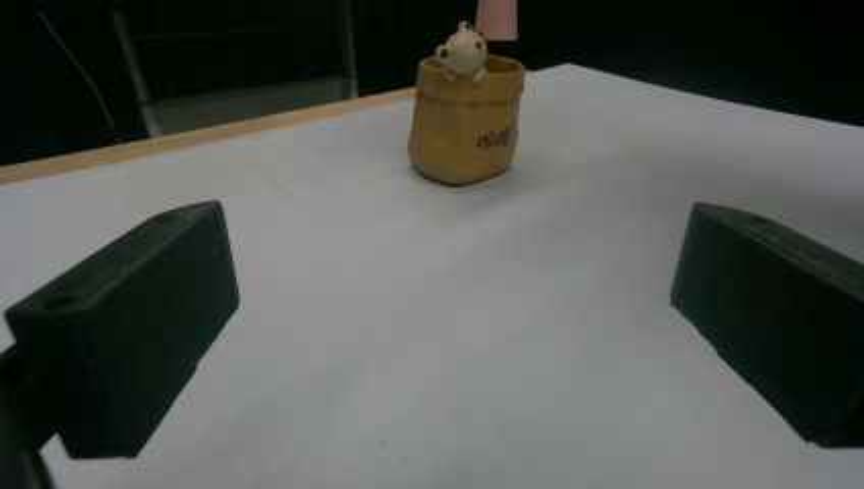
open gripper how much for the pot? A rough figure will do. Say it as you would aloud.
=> seven centimetres
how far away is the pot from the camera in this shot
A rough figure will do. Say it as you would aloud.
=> thirty centimetres
